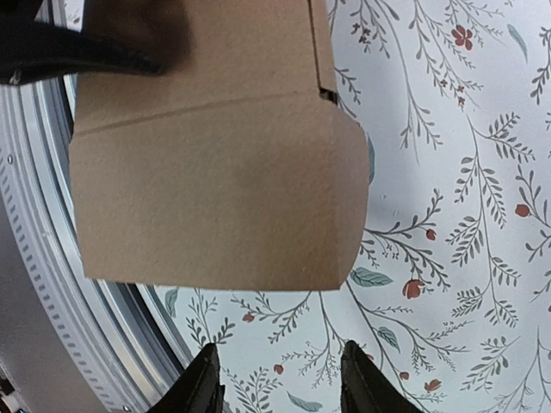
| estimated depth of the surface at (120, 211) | 100 mm |
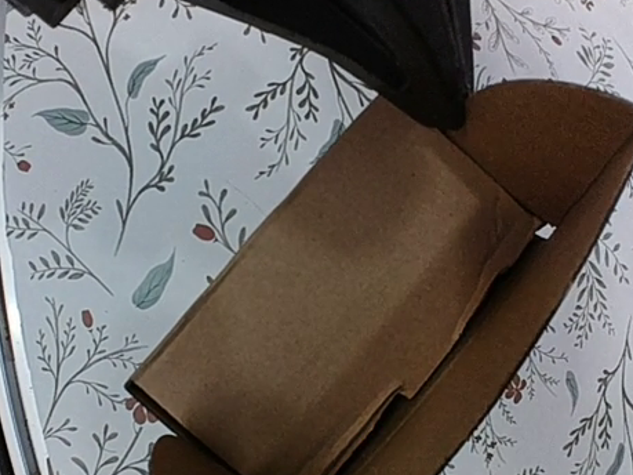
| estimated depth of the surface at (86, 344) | 200 mm |
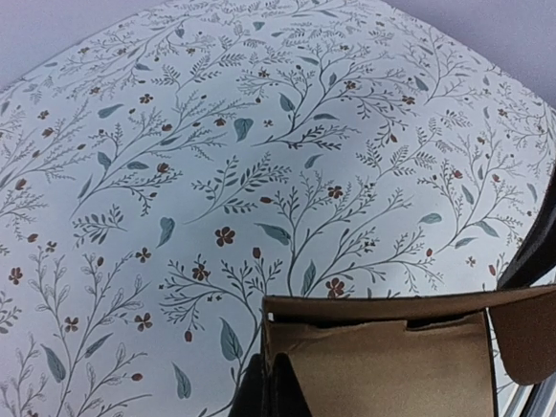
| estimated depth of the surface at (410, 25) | 485 mm |
